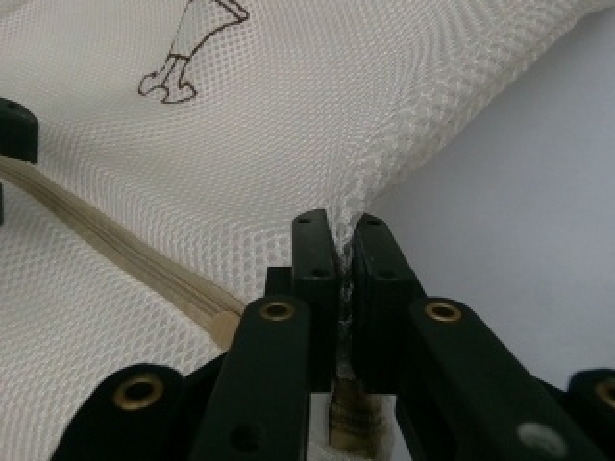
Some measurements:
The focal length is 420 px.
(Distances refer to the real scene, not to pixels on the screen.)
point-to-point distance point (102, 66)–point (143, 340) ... 19.4 centimeters
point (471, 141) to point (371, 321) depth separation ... 11.1 centimeters
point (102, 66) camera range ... 25.8 centimeters
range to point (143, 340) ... 14.7 centimeters
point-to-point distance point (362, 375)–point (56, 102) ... 25.1 centimeters
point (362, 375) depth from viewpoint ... 8.1 centimeters
